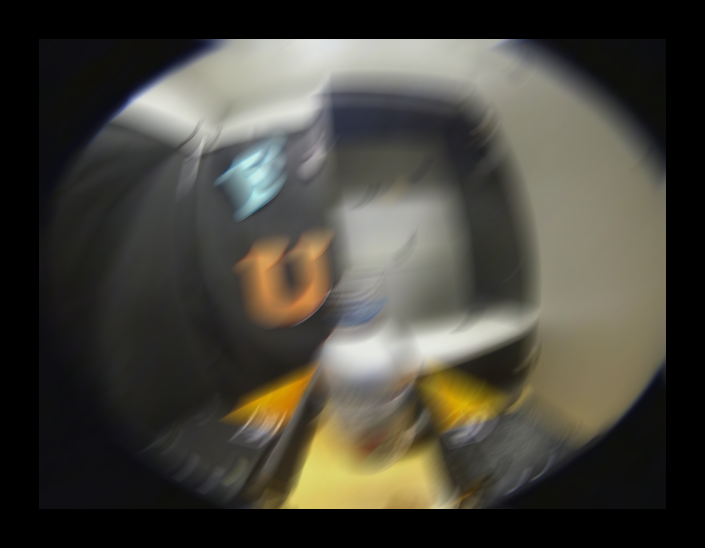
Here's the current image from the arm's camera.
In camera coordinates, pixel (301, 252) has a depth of 74.1 centimetres.
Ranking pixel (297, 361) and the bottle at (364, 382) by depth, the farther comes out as pixel (297, 361).
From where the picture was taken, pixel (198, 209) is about 71.5 centimetres away.
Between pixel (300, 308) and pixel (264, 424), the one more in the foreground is pixel (264, 424).
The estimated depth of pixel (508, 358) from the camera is 37.7 centimetres.
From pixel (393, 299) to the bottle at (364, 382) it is 47.1 centimetres.
